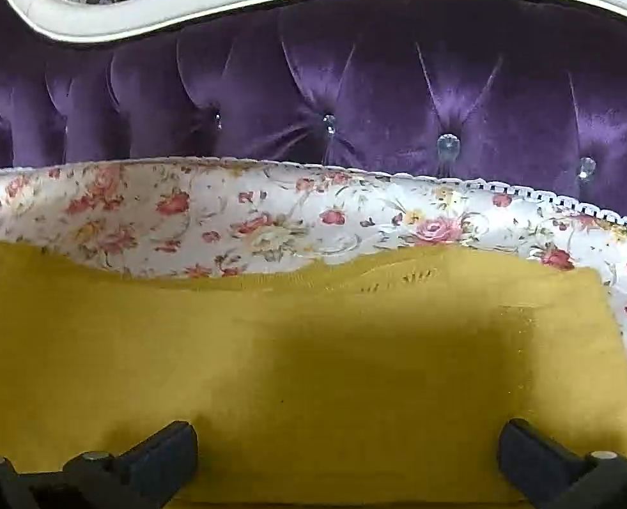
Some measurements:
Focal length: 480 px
Which of the spot at (278, 295) or the spot at (355, 461) is the shorter distance from the camera?
=> the spot at (355, 461)
Pick the nearer of the spot at (221, 207) and the spot at (228, 436).
=> the spot at (228, 436)
how far away is the spot at (433, 176) from the camera in this shot
Give it in m. No need to be exact.
=> around 0.33 metres
Could you tell me how far apart the spot at (278, 295) and the spot at (288, 265) really are? Give it in m. No need to be exact.
=> around 0.04 metres
Estimate the distance between the camera and the spot at (613, 14). Give it in m. No need to be exact.
=> around 0.26 metres
